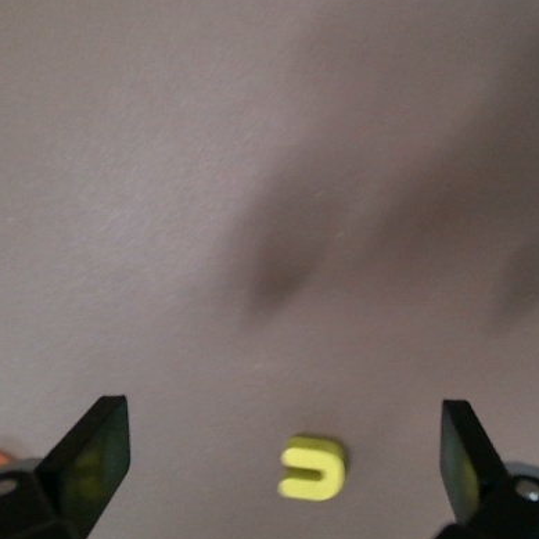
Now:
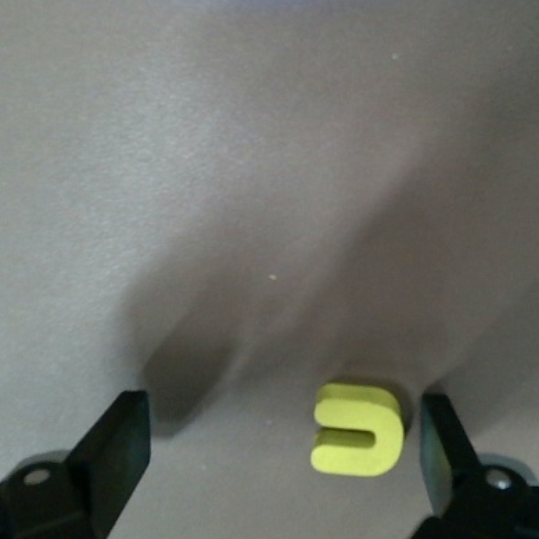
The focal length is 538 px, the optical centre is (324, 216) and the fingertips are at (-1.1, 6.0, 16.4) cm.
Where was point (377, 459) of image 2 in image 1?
[324, 489]
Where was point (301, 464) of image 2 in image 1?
[270, 491]
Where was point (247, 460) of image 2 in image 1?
[228, 486]
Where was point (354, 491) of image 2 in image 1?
[306, 511]
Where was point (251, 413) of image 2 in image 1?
[232, 448]
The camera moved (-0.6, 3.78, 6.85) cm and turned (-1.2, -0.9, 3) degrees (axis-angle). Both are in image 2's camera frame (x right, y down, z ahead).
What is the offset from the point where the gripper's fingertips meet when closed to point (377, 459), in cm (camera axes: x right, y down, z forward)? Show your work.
Match in image 1: (324, 489)
Lens distortion: small
Without the rotation = (324, 489) rotated by (1.2, 0.9, -3) degrees = (346, 474)
Disparity in x = 346 - 377 = -31 px
Pixels from centre = 346 - 324 = 22 px
Depth = (focal length * move right - pixels from centre * move ahead) / disparity = (538 * (-0.6) - 22 * 6.85) / (-31) = (-322.8 - 150.7) / (-31) = -473.5 / (-31) = 15.3 cm
Right of the camera = (x - centre x) * depth / focal length = (377 - 324) * 15.3 / 538 = 1.5 cm
Down from the camera = (y - centre y) * depth / focal length = (459 - 216) * 15.3 / 538 = 6.9 cm
From the fingertips = (right, down, depth) - fingertips = (1.5, 6.9, 15.3) - (-1.1, 6.0, 16.4) = (2.6, 0.9, -1.1) cm
Between the fingers? maybe
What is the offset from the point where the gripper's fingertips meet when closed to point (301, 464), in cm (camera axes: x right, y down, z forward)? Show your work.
Match in image 1: (270, 491)
Lens distortion: small
Without the rotation = (270, 491) rotated by (1.2, 0.9, -3) degrees = (293, 479)
Disparity in y = 479 - 464 = 15 px
Pixels from centre = 479 - 216 = 263 px
Depth = (focal length * move down - pixels from centre * move ahead) / disparity = (538 * 3.78 - 263 * 6.85) / 15 = (2033.64 - 1801.55) / 15 = 232.09 / 15 = 15.5 cm
Right of the camera = (x - centre x) * depth / focal length = (301 - 324) * 15.5 / 538 = -0.7 cm
Down from the camera = (y - centre y) * depth / focal length = (464 - 216) * 15.5 / 538 = 7.1 cm
From the fingertips = (right, down, depth) - fingertips = (-0.7, 7.1, 15.5) - (-1.1, 6.0, 16.4) = (0.4, 1.1, -0.9) cm
Between the fingers? maybe
